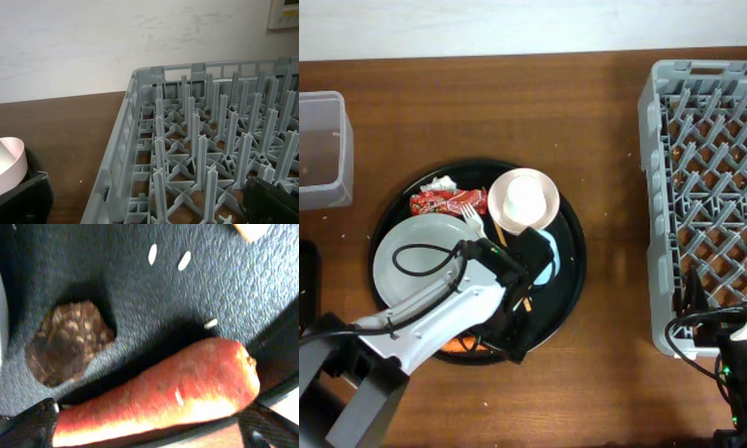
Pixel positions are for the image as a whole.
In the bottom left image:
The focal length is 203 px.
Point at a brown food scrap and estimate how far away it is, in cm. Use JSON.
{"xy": [70, 342], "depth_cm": 7.8}
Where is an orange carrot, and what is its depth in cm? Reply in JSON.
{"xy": [160, 392], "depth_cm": 8.3}
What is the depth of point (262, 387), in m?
0.10
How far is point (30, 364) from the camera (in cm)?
8.2
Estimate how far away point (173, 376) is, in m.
0.08
